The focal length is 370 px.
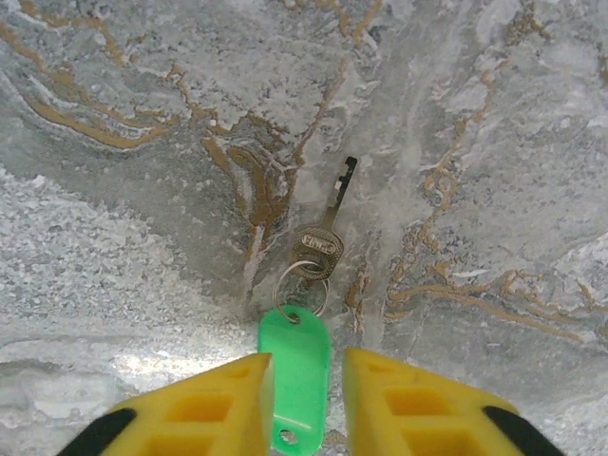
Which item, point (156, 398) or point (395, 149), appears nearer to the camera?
point (156, 398)

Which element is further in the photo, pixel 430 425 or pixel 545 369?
pixel 545 369

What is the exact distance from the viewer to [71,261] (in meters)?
0.102

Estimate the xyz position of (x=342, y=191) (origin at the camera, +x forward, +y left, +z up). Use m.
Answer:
(0.102, -0.010, 0.010)

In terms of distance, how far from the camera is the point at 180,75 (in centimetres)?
9.3

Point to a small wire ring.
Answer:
(302, 288)

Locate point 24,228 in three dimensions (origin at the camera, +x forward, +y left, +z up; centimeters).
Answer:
(9.9, 7.6, 0.0)

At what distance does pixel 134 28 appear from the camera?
90 mm

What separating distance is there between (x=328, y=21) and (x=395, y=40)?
0.018m

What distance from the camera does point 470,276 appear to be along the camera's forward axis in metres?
0.111

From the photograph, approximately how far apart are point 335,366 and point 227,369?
1.74 inches

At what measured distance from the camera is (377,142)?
0.100 m

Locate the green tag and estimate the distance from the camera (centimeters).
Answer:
(296, 379), 10.4 centimeters

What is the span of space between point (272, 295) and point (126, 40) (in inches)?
3.01

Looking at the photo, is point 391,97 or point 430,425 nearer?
point 430,425

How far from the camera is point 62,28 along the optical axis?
8.9 cm

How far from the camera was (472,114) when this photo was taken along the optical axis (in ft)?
0.328

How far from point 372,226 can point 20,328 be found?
0.344 ft

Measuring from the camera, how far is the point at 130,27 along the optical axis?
3.54 inches
